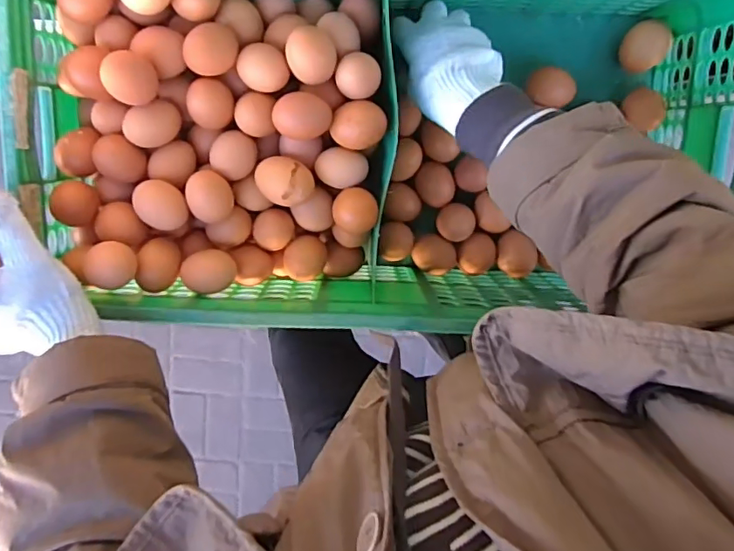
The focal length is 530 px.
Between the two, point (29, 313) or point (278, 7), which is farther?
point (278, 7)

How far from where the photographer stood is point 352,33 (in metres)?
0.474

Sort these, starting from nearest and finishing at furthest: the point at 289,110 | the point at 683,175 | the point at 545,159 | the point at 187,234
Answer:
the point at 683,175 < the point at 545,159 < the point at 289,110 < the point at 187,234

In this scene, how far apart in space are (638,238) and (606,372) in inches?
5.34

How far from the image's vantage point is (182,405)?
1.596 metres

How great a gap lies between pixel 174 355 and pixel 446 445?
1.400 metres

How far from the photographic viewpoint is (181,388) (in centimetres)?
159.3

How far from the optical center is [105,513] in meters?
0.361

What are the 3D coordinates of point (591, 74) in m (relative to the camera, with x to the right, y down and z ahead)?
(0.250, -0.226, 0.583)

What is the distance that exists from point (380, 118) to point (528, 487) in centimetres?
33.9

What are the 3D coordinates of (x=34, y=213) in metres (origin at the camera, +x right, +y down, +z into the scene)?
(-0.301, -0.057, 0.460)

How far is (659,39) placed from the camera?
54.5cm

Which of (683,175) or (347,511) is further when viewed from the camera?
(683,175)

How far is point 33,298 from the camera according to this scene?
40.8cm

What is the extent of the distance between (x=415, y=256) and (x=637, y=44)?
32.3 cm

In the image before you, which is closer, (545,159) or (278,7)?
(545,159)

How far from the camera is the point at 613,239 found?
0.353m

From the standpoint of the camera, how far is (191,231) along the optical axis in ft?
1.742

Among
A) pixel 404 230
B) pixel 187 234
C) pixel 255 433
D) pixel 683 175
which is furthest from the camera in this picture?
pixel 255 433

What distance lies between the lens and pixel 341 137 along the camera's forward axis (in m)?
0.480

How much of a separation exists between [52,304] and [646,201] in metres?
0.445

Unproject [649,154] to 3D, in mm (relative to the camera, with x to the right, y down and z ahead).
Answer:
(187, -81, 354)

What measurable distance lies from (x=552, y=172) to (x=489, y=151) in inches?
2.66
